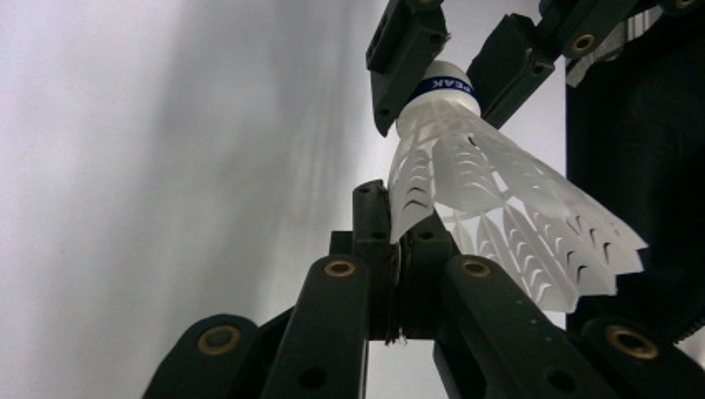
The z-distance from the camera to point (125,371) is 15.1 centimetres.
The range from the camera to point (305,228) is 17.8 centimetres.
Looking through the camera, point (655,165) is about 22.4 centimetres away.
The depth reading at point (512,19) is 10.4 centimetres.
